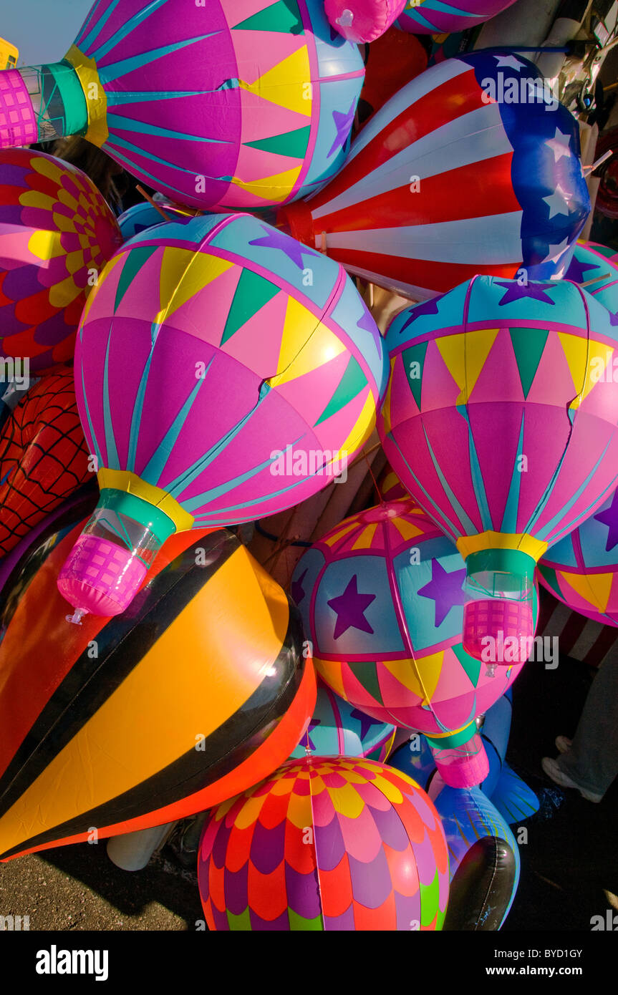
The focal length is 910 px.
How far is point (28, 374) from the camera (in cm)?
126.2
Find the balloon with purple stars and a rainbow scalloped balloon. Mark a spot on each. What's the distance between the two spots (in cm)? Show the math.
Balloon with purple stars: at (393, 620), depth ≈ 117.5 cm
Rainbow scalloped balloon: at (326, 852), depth ≈ 110.5 cm
Offset in the image plane ≈ 28.6 cm
Depth offset = 117.5 − 110.5 = 7.0 cm
Total distance = √(offset in the image plane² + depth offset²) = √(28.6² + 7.0²) = 29.4 cm
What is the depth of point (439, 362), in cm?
103.8
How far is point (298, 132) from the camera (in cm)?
102.7
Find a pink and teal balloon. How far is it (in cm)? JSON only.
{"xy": [214, 390], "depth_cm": 94.4}
